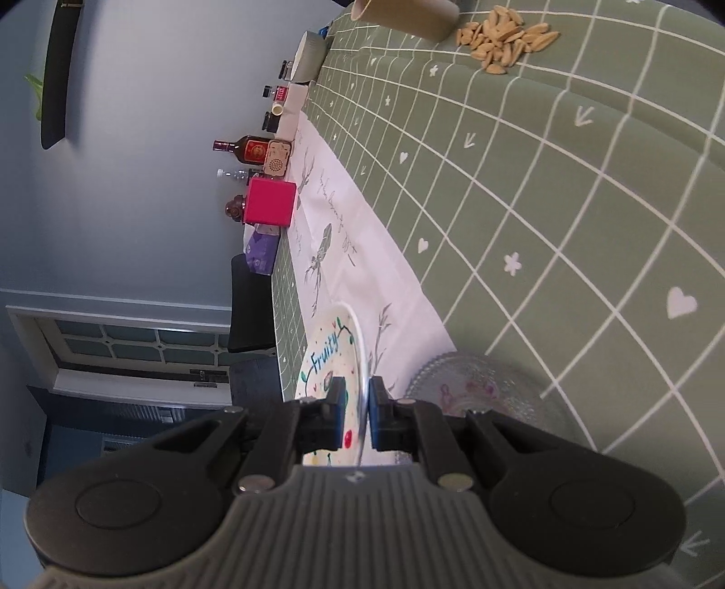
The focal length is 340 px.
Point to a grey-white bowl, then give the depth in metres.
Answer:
(308, 56), 0.641 metres

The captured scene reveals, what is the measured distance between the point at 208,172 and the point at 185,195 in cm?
12.3

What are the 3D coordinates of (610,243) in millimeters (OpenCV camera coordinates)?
(120, -29, 126)

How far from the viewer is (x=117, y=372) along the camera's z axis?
6.066 feet

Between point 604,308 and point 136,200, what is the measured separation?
1342 millimetres

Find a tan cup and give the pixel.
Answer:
(408, 14)

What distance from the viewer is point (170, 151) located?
0.941 metres

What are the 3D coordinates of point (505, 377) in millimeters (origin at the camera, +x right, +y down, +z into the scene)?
(81, 38, 168)

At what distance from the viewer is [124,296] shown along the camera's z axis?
50.70 inches

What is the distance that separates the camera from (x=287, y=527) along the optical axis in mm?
45

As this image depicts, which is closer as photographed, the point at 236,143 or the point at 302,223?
the point at 302,223

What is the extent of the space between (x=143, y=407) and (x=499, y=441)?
240.0cm

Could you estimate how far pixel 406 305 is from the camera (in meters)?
0.298

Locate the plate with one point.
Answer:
(333, 357)

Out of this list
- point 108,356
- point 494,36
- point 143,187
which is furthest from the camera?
point 108,356

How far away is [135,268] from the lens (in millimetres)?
1209

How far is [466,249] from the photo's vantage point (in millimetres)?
228

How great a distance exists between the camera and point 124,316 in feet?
4.386

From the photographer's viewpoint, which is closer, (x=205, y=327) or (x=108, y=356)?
(x=205, y=327)

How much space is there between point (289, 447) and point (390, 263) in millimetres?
275
